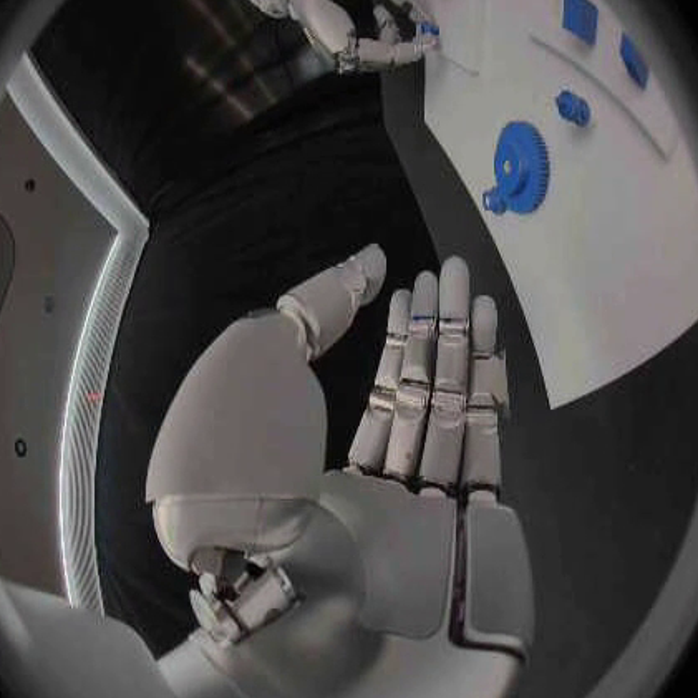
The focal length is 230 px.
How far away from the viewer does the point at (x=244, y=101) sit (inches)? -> ~39.2 inches
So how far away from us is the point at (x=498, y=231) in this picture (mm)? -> ~195 millimeters
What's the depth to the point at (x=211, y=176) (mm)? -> ~1427 millimeters
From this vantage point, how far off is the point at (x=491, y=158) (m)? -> ~0.167 meters
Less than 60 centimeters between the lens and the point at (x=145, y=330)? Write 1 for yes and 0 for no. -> 0
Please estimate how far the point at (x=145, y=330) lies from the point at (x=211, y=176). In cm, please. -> ~112.6 centimeters
